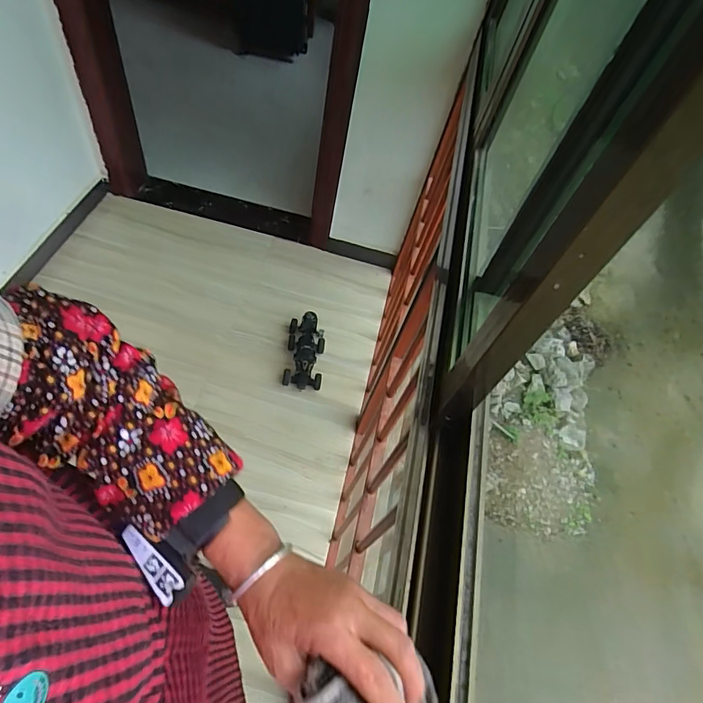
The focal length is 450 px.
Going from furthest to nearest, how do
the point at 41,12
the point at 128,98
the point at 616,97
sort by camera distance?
the point at 128,98 → the point at 616,97 → the point at 41,12

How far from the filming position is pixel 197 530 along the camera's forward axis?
1.003 feet

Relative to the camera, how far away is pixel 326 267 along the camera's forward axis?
193.7 centimetres

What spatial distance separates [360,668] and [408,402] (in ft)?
2.230

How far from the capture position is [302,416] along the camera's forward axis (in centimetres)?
152.9

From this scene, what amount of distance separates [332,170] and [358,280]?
1.560ft

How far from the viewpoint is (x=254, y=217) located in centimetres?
197.5

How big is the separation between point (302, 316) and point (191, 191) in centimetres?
87.5

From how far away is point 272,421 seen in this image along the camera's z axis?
1.493 meters

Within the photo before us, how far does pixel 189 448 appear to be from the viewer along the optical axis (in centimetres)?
31.8

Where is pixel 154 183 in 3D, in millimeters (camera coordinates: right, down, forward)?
(-909, -763, 1966)

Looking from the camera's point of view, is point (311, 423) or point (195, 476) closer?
point (195, 476)

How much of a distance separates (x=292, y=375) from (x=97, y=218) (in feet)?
3.571

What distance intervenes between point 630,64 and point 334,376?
134.1 centimetres

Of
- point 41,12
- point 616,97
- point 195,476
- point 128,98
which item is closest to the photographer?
point 195,476

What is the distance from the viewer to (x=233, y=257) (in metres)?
1.818

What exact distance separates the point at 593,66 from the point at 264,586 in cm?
161.3

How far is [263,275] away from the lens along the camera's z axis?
181.3 cm

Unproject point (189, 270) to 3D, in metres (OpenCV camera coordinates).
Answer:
(-0.645, -0.317, 1.704)

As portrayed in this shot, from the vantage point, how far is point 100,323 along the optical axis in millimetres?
303

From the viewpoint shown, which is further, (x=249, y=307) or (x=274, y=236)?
(x=274, y=236)

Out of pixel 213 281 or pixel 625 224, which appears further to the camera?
pixel 213 281

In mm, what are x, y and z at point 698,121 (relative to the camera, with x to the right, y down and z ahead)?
(181, -123, 263)
